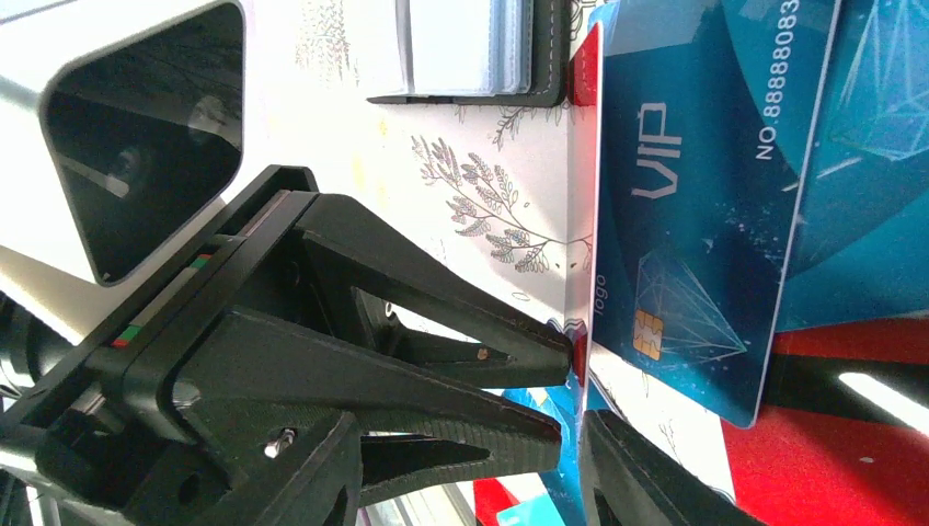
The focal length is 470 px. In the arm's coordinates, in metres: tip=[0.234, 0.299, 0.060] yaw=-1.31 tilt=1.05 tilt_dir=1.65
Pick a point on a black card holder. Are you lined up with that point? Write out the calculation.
Black card holder: pixel (543, 95)
Spot straight below the gripper: (499, 425)
Gap right in the picture ~ -0.041 m, ignoring height (the point only appears right of the landing spot because of the viewpoint)
Gap up in the picture ~ 0.068 m
Picture right, in the arm's axes = (cos(yaw), sin(yaw)) = (cos(-1.31), sin(-1.31)) = (0.258, -0.966)
Picture up, in the arm's axes = (-sin(yaw), cos(yaw)) = (0.966, 0.258)
Move = gap right * picture right + gap up * picture up = -0.041 * (0.258, -0.966) + 0.068 * (0.966, 0.258) = (0.055, 0.057) m
New position = tip + move = (0.234, 0.299) + (0.055, 0.057) = (0.289, 0.356) m
Length of the move = sqrt(0.055**2 + 0.057**2) = 0.079 m
Lined up (within 0.02 m)? 0.079 >= 0.02, so no
